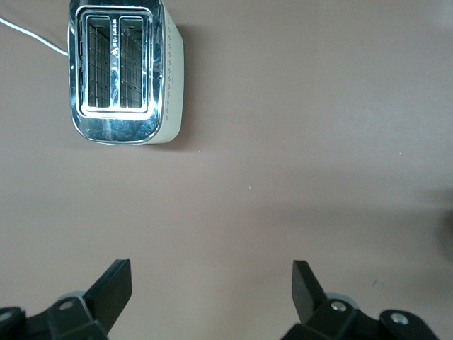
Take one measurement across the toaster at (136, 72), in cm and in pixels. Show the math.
Physical size ≈ 20.5 cm
Opposite edges: (69, 72), (183, 72)
Size in the image = 183 - 69 = 114 px
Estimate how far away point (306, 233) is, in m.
0.638
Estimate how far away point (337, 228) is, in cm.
63.5
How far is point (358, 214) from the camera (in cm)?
62.9
